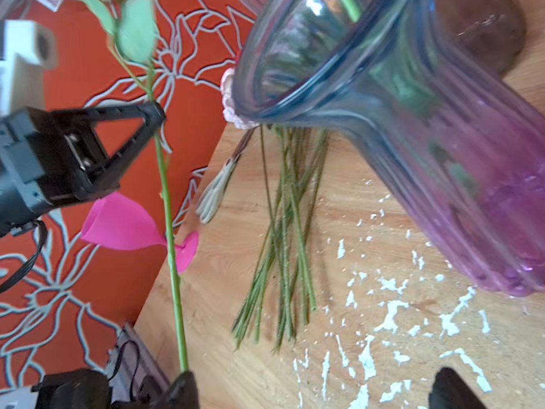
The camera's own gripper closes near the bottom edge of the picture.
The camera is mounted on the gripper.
- Estimate the straight-line distance from the gripper tips to the vase at (491, 179).
1: 0.13 metres
2: 0.27 metres
3: 0.57 metres
4: 1.21 metres
- 1
